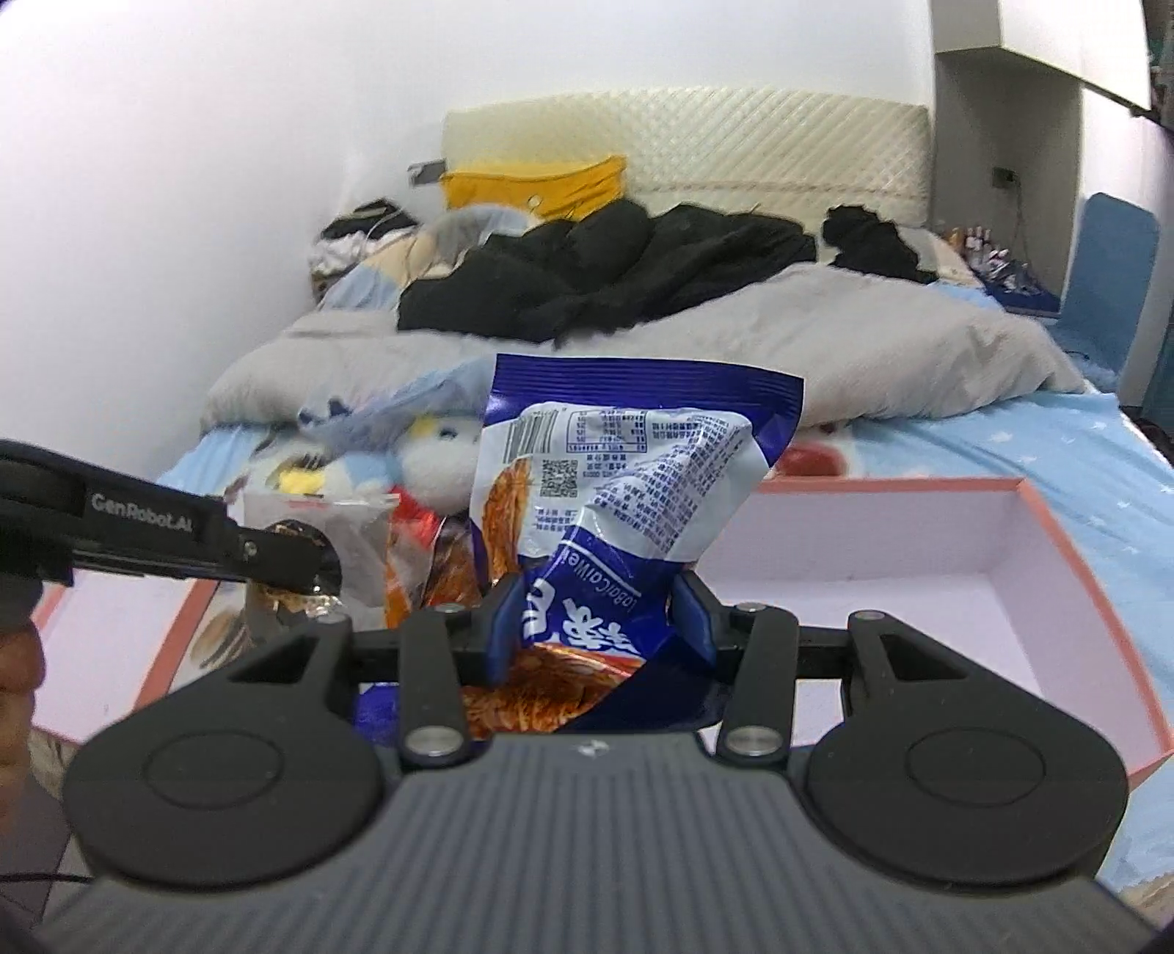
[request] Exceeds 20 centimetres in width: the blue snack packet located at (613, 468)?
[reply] no
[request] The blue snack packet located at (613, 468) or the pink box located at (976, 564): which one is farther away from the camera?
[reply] The pink box is the more distant one.
